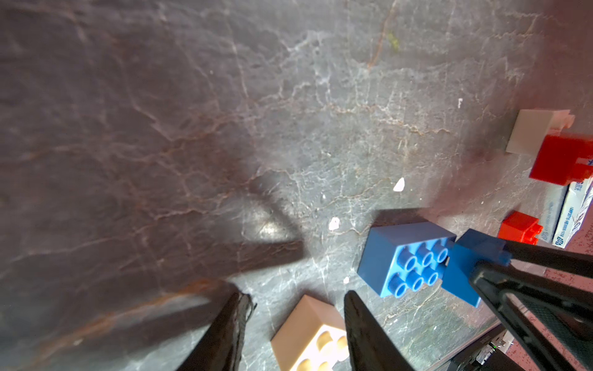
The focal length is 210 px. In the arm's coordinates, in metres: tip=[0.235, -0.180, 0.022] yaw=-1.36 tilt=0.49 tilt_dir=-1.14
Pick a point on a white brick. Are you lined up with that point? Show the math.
White brick: at (308, 333)
Spot straight below the gripper: (283, 282)
Error right in the image: about 0.007 m
Error up in the image: about -0.020 m
Image right, in the arm's axes = (cos(yaw), sin(yaw)) = (cos(-1.36), sin(-1.36)) = (0.209, -0.978)
Image up, in the arm's axes = (-sin(yaw), cos(yaw)) = (0.978, 0.209)
Move = error right * image right + error up * image up = 0.007 * (0.209, -0.978) + (-0.020) * (0.978, 0.209) = (-0.018, -0.011) m
Goal = tip + move = (0.235, -0.180) + (-0.018, -0.011) = (0.217, -0.191) m
Length of the move = sqrt((-0.018)^2 + (-0.011)^2) = 0.021 m
Lined up (within 0.02 m)? 0.021 >= 0.02, so no
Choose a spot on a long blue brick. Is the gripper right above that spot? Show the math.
Long blue brick: at (394, 257)
Spot straight below the gripper: (283, 282)
Error right in the image: about 0.056 m
Error up in the image: about 0.008 m
Image right, in the arm's axes = (cos(yaw), sin(yaw)) = (cos(-1.36), sin(-1.36)) = (0.209, -0.978)
Image up, in the arm's axes = (-sin(yaw), cos(yaw)) = (0.978, 0.209)
Move = error right * image right + error up * image up = 0.056 * (0.209, -0.978) + 0.008 * (0.978, 0.209) = (0.020, -0.053) m
Goal = tip + move = (0.235, -0.180) + (0.020, -0.053) = (0.255, -0.233) m
Length of the move = sqrt(0.020^2 + (-0.053)^2) = 0.057 m
Lined up (within 0.02 m)? 0.057 >= 0.02, so no
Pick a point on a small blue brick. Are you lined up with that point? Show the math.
Small blue brick: at (464, 270)
Spot straight below the gripper: (283, 282)
Error right in the image: about 0.105 m
Error up in the image: about -0.008 m (measured parallel to the ground, though from here the point appears above the landing spot)
Image right, in the arm's axes = (cos(yaw), sin(yaw)) = (cos(-1.36), sin(-1.36)) = (0.209, -0.978)
Image up, in the arm's axes = (-sin(yaw), cos(yaw)) = (0.978, 0.209)
Move = error right * image right + error up * image up = 0.105 * (0.209, -0.978) + (-0.008) * (0.978, 0.209) = (0.014, -0.104) m
Goal = tip + move = (0.235, -0.180) + (0.014, -0.104) = (0.249, -0.284) m
Length of the move = sqrt(0.014^2 + (-0.104)^2) = 0.105 m
Lined up (within 0.02 m)? 0.105 >= 0.02, so no
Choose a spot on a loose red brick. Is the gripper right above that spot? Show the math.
Loose red brick: at (518, 227)
Spot straight below the gripper: (283, 282)
Error right in the image: about 0.267 m
Error up in the image: about -0.037 m (measured parallel to the ground, though from here the point appears above the landing spot)
Image right, in the arm's axes = (cos(yaw), sin(yaw)) = (cos(-1.36), sin(-1.36)) = (0.209, -0.978)
Image up, in the arm's axes = (-sin(yaw), cos(yaw)) = (0.978, 0.209)
Move = error right * image right + error up * image up = 0.267 * (0.209, -0.978) + (-0.037) * (0.978, 0.209) = (0.020, -0.269) m
Goal = tip + move = (0.235, -0.180) + (0.020, -0.269) = (0.255, -0.449) m
Length of the move = sqrt(0.020^2 + (-0.269)^2) = 0.270 m
Lined up (within 0.02 m)? 0.270 >= 0.02, so no
